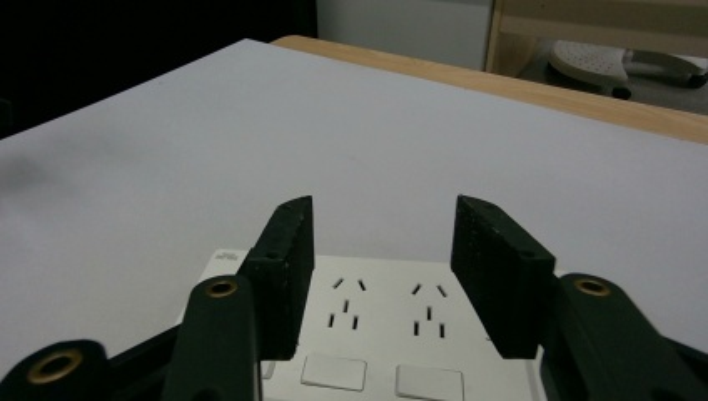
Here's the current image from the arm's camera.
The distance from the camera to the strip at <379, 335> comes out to 180 millimetres.
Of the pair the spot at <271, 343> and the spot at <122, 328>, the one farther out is the spot at <122, 328>.
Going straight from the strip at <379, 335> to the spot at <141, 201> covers 247 millimetres.
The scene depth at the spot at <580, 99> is 397 millimetres.
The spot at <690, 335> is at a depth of 190 millimetres.
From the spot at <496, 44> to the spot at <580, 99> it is 1089 millimetres.
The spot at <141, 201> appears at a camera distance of 313 millimetres.
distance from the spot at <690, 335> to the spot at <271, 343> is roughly 229 millimetres
